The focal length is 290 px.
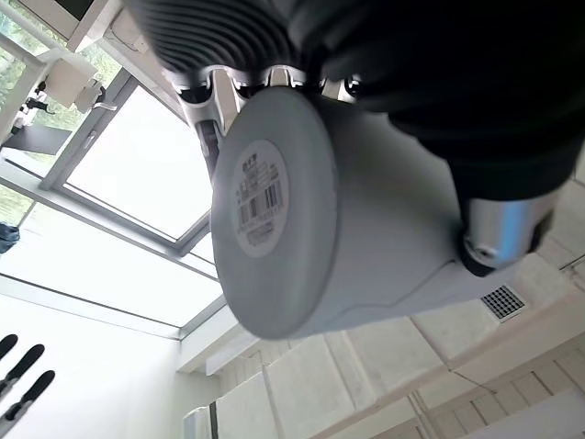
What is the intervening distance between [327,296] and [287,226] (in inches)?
0.84

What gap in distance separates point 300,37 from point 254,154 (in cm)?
3.4

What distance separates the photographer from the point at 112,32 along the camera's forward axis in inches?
62.62

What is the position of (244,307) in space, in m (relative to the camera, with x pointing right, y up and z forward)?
(-0.015, -0.028, 0.090)

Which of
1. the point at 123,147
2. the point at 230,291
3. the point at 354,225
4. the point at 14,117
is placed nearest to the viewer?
the point at 354,225

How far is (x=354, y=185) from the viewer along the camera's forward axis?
0.07 metres

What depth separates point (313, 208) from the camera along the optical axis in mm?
73

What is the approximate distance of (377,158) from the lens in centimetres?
7.7

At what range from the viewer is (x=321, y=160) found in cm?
7.0

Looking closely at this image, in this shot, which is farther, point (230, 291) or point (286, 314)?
point (230, 291)

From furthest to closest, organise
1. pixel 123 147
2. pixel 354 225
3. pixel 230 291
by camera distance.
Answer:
1. pixel 123 147
2. pixel 230 291
3. pixel 354 225

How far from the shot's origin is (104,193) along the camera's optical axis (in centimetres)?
264.9

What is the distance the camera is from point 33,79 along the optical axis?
1204 mm

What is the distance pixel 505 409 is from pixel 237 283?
6.874ft

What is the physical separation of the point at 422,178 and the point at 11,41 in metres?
1.70

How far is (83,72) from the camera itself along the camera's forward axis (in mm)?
1363

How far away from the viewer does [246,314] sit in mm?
89

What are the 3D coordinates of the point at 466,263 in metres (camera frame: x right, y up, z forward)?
(0.060, -0.015, 0.097)

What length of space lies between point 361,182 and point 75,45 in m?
1.58

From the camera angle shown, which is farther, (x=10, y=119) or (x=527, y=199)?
(x=10, y=119)

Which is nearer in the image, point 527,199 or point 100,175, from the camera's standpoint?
point 527,199

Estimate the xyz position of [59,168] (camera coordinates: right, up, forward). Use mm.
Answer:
(-1911, 415, 2394)

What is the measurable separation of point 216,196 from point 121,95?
253.5cm
